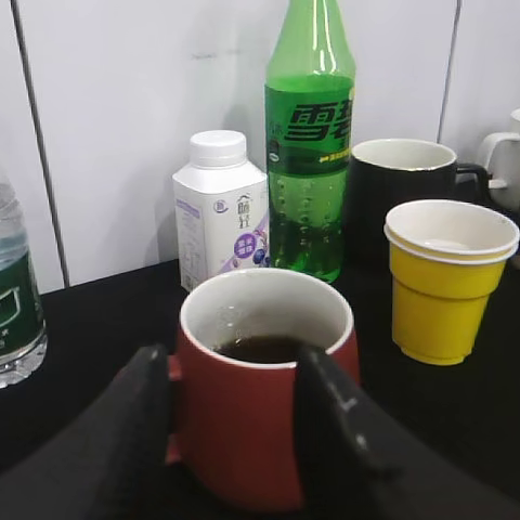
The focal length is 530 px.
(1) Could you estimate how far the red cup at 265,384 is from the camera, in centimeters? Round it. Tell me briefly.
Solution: Relative to the camera, the red cup at 265,384 sits at a depth of 21 centimeters.
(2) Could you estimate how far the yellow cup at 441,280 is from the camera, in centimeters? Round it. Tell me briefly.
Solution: Relative to the camera, the yellow cup at 441,280 sits at a depth of 30 centimeters.
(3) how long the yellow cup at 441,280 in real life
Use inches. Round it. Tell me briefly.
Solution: The estimated length of the yellow cup at 441,280 is 4 inches.
